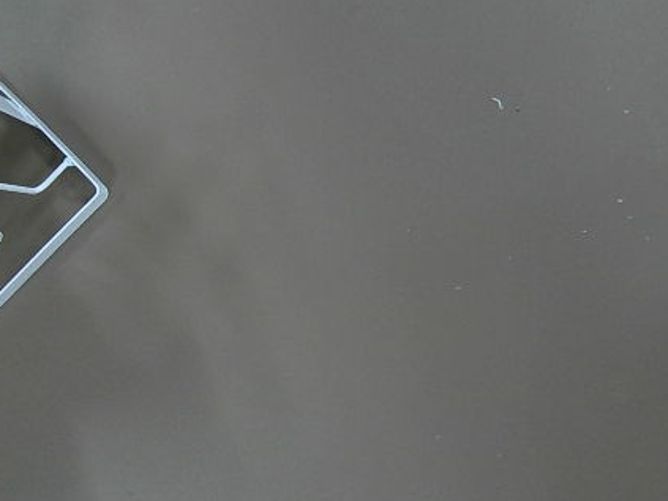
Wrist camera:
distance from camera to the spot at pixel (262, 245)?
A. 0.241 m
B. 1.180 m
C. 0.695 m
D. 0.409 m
D
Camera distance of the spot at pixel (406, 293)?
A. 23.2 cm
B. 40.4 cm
B
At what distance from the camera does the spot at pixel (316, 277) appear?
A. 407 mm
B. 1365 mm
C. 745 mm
A
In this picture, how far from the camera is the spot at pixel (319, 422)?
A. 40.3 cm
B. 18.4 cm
A
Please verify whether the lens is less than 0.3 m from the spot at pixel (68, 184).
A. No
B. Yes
A
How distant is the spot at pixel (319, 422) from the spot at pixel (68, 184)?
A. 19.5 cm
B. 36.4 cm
A
